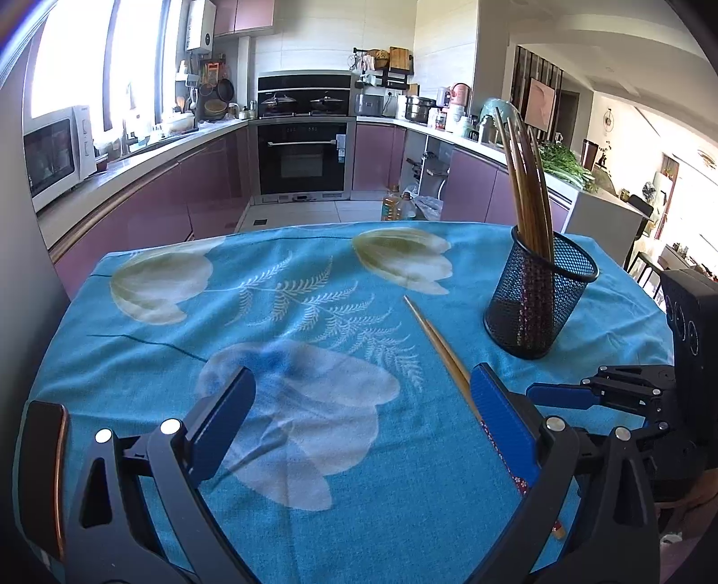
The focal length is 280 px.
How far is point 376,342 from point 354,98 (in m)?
2.77

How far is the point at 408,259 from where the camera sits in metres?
0.34

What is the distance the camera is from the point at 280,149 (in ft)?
6.83

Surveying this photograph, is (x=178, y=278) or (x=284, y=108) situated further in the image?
(x=284, y=108)

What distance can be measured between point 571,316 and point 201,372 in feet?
1.30

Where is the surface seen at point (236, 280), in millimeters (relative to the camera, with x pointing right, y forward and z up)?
(-133, 273, 10)

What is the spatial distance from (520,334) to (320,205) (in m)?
2.37

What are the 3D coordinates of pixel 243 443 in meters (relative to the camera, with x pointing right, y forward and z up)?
(-0.077, 0.148, -0.100)

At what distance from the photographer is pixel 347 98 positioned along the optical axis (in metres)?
2.18

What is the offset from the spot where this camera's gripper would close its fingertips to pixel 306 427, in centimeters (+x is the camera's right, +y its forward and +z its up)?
(-3.7, 3.5, -5.7)

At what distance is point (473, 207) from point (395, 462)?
4.179ft

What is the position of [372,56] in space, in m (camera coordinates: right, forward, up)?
(0.105, 2.032, 2.333)

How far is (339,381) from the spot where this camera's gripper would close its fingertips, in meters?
0.08

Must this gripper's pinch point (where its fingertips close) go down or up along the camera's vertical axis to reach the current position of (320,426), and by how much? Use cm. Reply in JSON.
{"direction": "down", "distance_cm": 5.6}

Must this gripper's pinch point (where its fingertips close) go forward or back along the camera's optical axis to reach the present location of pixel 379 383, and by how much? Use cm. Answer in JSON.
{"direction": "forward", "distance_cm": 6.9}

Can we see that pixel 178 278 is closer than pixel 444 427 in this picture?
No

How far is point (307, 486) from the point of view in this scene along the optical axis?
0.13 m

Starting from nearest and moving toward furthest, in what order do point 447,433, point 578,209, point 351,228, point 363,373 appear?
point 447,433, point 363,373, point 351,228, point 578,209

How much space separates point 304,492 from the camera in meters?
0.13

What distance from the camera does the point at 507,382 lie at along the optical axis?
0.20 metres

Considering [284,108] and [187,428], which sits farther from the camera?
[284,108]

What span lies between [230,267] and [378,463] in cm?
24.8

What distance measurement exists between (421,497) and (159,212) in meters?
0.97

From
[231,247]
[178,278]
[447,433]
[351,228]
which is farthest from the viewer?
[351,228]

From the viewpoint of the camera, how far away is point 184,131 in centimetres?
131.3

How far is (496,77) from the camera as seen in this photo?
1.34 m

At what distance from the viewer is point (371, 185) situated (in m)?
2.46
